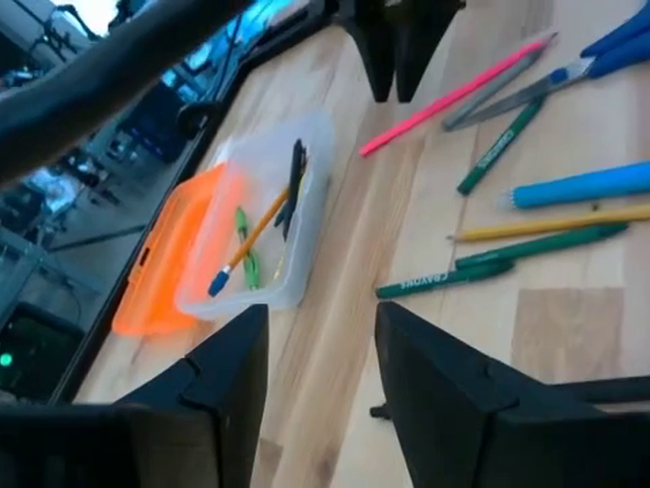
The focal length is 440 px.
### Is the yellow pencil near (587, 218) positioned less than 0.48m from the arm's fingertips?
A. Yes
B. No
A

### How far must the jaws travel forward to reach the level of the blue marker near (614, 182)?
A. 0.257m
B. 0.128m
B

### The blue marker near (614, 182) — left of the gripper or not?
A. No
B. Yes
A

